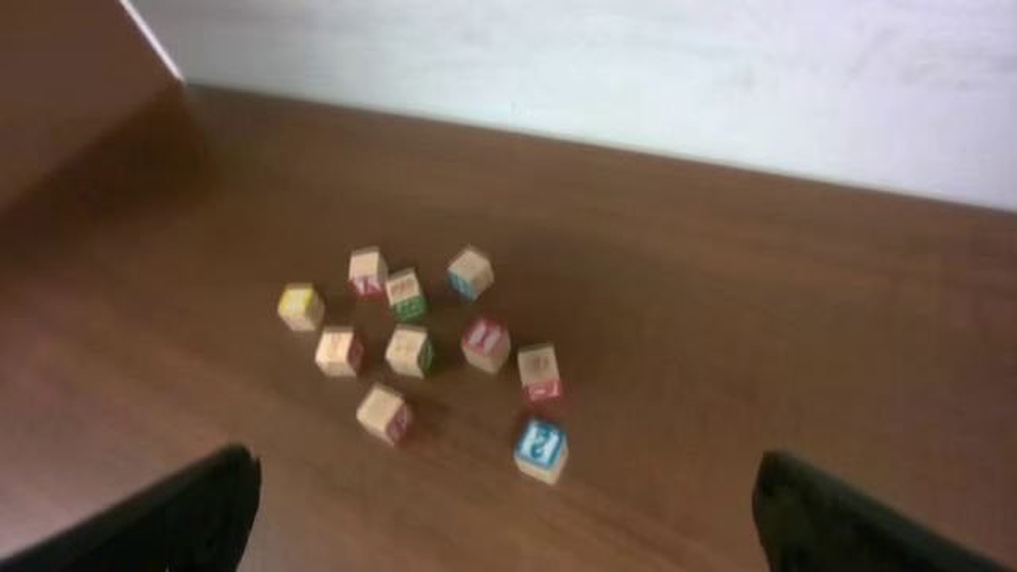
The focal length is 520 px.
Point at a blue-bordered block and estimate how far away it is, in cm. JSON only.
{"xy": [542, 452], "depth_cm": 37.3}
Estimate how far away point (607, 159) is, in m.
0.613
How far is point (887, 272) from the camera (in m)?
0.453
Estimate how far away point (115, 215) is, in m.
0.717
